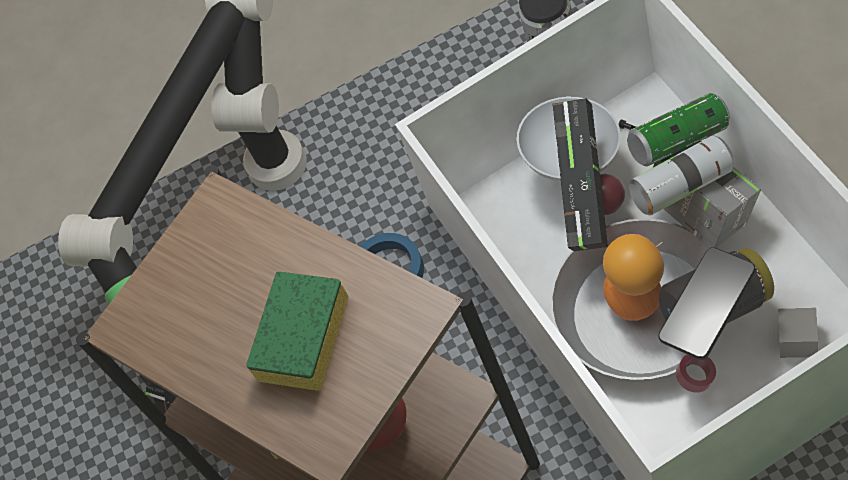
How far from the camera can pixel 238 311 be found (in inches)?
65.64

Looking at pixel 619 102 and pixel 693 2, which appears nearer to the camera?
pixel 619 102

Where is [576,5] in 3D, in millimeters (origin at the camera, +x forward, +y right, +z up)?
(2372, 234, 360)

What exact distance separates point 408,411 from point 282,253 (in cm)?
26.9

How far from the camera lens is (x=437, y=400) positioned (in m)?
1.82

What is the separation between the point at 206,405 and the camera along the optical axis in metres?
1.62

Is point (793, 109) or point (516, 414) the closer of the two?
point (516, 414)

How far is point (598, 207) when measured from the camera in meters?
2.02

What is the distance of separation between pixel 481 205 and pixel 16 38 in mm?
1670

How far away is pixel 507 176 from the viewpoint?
2245 mm

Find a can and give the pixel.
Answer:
(678,129)

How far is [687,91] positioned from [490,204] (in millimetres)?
322

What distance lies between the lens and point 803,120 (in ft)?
9.70

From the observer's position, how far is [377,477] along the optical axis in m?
1.79

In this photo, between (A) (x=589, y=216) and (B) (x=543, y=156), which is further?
(B) (x=543, y=156)

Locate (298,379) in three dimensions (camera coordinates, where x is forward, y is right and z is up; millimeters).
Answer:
(1582, -128, -143)

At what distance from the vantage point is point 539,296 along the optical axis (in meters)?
2.14

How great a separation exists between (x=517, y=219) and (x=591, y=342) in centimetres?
22.7
